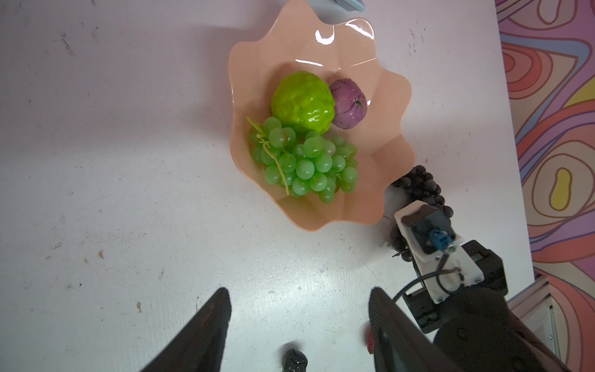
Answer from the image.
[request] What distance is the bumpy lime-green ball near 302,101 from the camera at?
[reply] 21.8 centimetres
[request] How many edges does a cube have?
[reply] A cube has twelve edges.
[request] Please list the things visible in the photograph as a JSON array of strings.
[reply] ["peach-pink scalloped bowl", "green grapes", "bumpy lime-green item", "purple rounded item", "dark grapes", "dark gripper fingers", "mechanical assembly with a cable", "pale surface", "colourful swirling pattern"]
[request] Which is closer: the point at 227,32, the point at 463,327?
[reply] The point at 463,327
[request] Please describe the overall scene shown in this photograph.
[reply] A scalloped bowl holding artificial-looking produce rests on a pale, slightly marked surface, with dark grapes lying beside it. Dark gripper fingers and a mechanical assembly with a cable appear in the lower part of the view. A colourful swirling pattern is visible along the right side.
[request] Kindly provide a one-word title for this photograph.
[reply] Fruit
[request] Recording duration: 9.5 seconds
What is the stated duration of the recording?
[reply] The stated duration of the recording is 9.5 seconds.
